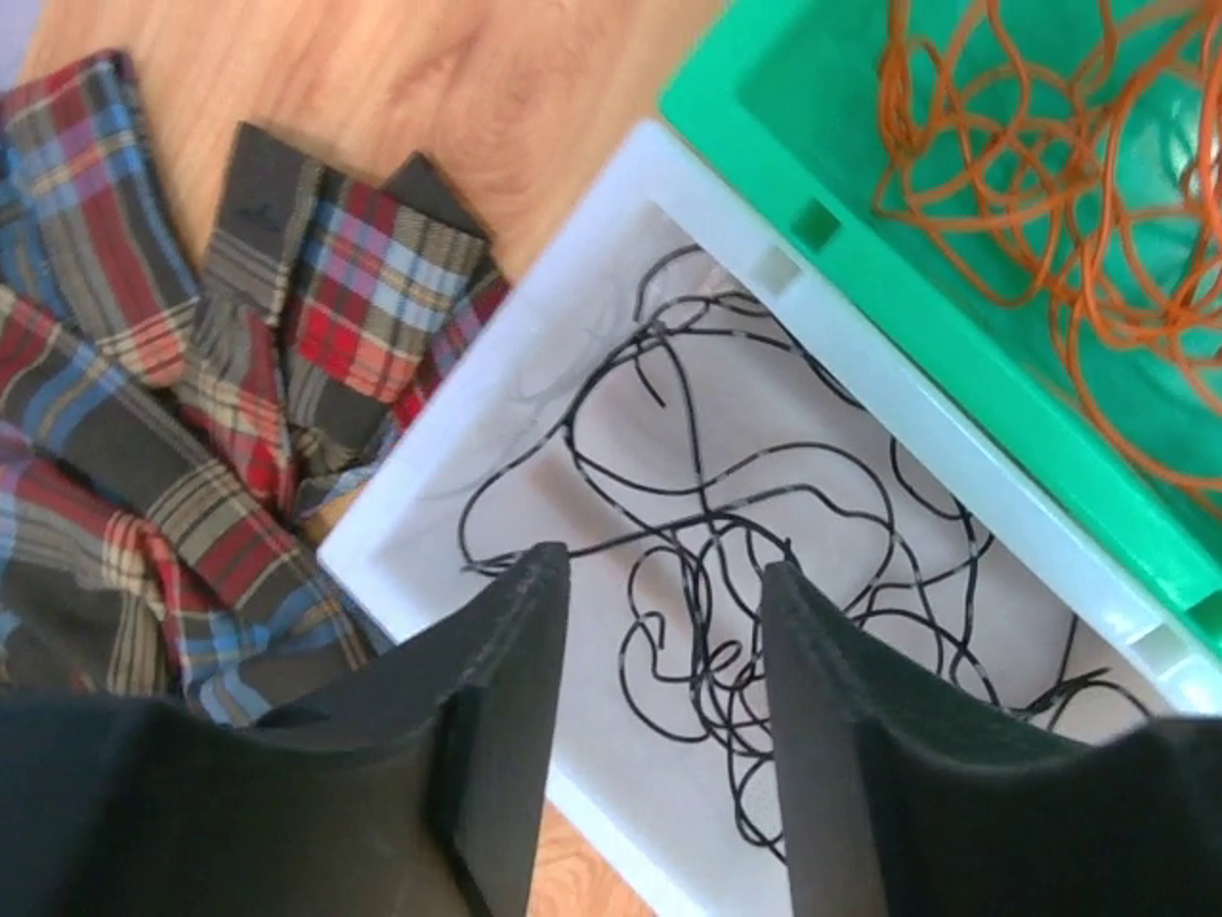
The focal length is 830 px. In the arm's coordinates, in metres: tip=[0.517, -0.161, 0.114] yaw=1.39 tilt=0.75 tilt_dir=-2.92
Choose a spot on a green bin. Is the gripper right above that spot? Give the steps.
Green bin: at (1030, 411)
Going straight down, the gripper lands at: (767, 485)
Gap right in the picture ~ 0.058 m
Gap up in the picture ~ 0.031 m
Picture right, in the arm's axes = (cos(yaw), sin(yaw)) = (cos(1.39), sin(1.39)) = (0.180, 0.984)
Picture up, in the arm's axes = (-sin(yaw), cos(yaw)) = (-0.984, 0.180)
Move = gap right * picture right + gap up * picture up = 0.058 * (0.180, 0.984) + 0.031 * (-0.984, 0.180) = (-0.020, 0.063) m
Target = tip + move = (0.517, -0.161) + (-0.020, 0.063) = (0.497, -0.098) m
Length of the move = sqrt((-0.020)**2 + 0.063**2) = 0.066 m
Lined up (within 0.02 m)? 0.066 >= 0.02, so no
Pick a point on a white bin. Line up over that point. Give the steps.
White bin: at (501, 371)
Going straight down, the gripper lands at: (767, 485)
Gap right in the picture ~ -0.038 m
Gap up in the picture ~ 0.033 m
Picture right, in the arm's axes = (cos(yaw), sin(yaw)) = (cos(1.39), sin(1.39)) = (0.180, 0.984)
Picture up, in the arm's axes = (-sin(yaw), cos(yaw)) = (-0.984, 0.180)
Move = gap right * picture right + gap up * picture up = -0.038 * (0.180, 0.984) + 0.033 * (-0.984, 0.180) = (-0.039, -0.031) m
Target = tip + move = (0.517, -0.161) + (-0.039, -0.031) = (0.478, -0.192) m
Length of the move = sqrt((-0.039)**2 + (-0.031)**2) = 0.050 m
Already lined up (within 0.02 m)? 0.050 >= 0.02, so no
